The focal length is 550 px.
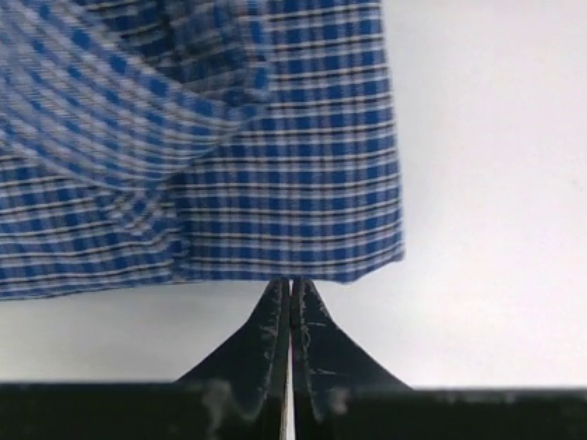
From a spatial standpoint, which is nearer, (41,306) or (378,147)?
(378,147)

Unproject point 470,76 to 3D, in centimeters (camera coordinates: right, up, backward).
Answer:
(5.1, 4.1, -15.5)

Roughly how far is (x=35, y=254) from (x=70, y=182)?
1.06 inches

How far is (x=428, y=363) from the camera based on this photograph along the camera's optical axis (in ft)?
0.57

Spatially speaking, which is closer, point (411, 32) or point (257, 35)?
point (257, 35)

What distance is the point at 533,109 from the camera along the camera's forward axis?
156 mm

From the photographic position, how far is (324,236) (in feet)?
0.48

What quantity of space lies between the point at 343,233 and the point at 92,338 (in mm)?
94

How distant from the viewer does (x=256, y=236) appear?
14.8 centimetres

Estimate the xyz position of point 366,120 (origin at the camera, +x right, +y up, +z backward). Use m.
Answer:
(0.019, 0.025, -0.138)

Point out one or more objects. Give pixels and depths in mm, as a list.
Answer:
- checked shirt (126, 98): 115 mm

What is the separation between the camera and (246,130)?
0.454 ft

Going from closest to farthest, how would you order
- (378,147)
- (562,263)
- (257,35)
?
(257,35) → (378,147) → (562,263)

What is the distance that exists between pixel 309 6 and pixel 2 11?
0.07 meters

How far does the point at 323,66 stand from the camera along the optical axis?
13.4 cm

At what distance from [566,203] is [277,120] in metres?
0.09

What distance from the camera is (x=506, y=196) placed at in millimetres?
162

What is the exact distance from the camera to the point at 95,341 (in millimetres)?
181
